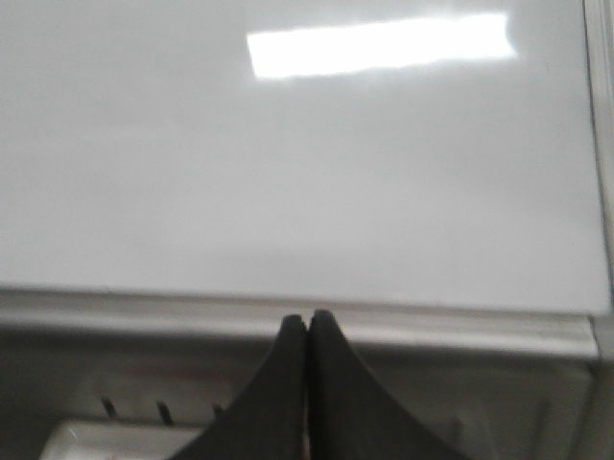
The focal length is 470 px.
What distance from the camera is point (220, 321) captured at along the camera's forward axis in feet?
0.79

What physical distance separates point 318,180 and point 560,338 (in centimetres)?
13.9

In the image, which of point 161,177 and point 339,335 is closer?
point 339,335

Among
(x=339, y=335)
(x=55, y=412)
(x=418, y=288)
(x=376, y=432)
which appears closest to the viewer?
(x=376, y=432)

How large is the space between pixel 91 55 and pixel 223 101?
0.265 feet

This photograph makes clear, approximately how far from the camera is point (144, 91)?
260 millimetres

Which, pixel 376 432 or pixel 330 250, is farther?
pixel 330 250

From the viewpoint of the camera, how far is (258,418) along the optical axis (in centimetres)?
7.1

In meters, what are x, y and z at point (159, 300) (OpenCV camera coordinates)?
(-0.076, 0.041, 0.238)

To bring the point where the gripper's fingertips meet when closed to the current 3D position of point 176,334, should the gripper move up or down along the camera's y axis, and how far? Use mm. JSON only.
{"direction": "down", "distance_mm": 29}

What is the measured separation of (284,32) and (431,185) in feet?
0.38

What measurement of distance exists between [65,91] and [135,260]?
0.344 feet

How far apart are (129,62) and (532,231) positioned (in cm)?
23.2

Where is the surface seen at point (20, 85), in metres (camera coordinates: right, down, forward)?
(-0.163, -0.075, 0.266)

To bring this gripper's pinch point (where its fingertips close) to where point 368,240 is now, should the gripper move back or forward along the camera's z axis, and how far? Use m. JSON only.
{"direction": "forward", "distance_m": 0.120}

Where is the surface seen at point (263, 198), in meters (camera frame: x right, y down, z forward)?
(-0.025, -0.011, 0.245)

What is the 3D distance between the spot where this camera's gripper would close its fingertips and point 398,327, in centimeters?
12.4

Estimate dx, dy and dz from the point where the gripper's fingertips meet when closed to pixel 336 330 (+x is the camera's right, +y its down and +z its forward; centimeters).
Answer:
(0.5, -0.8, -1.4)

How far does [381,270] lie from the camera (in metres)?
0.23

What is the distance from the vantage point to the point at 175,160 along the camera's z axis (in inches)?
9.94

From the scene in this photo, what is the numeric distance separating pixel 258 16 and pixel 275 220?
11.4 cm

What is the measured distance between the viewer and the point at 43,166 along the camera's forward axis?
258 millimetres

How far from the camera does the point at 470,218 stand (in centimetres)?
23.6

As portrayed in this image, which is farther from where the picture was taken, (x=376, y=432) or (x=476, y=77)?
(x=476, y=77)

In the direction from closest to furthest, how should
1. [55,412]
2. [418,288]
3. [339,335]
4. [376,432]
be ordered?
[376,432], [339,335], [418,288], [55,412]

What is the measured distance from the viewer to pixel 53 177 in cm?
25.6

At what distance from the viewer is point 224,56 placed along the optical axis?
259mm
